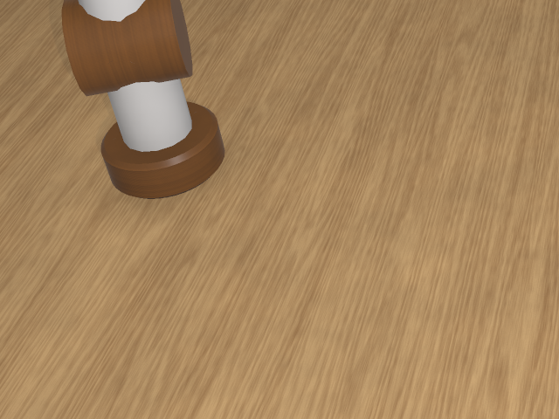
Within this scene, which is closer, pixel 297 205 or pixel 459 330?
pixel 459 330

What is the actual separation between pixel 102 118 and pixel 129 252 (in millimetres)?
206

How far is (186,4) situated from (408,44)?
0.903 feet

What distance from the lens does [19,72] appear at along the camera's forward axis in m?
1.003

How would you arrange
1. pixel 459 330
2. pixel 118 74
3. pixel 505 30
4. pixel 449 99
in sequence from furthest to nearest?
pixel 505 30 → pixel 449 99 → pixel 118 74 → pixel 459 330

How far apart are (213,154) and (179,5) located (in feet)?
0.394

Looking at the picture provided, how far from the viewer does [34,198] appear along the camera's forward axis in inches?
32.30

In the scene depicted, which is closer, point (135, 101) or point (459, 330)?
point (459, 330)

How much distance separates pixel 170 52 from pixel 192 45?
27.0 centimetres

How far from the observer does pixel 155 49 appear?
0.717 meters

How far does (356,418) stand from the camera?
57.9cm

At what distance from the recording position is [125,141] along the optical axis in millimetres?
794

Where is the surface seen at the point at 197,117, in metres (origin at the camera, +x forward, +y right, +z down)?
(0.808, -0.067, -0.076)

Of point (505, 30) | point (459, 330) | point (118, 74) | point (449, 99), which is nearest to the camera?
point (459, 330)

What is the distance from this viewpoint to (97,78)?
28.71 inches

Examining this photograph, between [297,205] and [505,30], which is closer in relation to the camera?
[297,205]

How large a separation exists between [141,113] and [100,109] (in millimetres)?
170

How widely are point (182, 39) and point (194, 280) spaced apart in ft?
0.608

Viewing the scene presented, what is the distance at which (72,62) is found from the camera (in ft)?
2.361

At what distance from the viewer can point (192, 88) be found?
917 millimetres

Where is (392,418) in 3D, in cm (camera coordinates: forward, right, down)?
(57.4, 6.6, 12.3)

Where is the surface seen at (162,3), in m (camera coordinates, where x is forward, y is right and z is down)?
(0.714, -0.085, -0.150)

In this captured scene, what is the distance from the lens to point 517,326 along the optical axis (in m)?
0.612
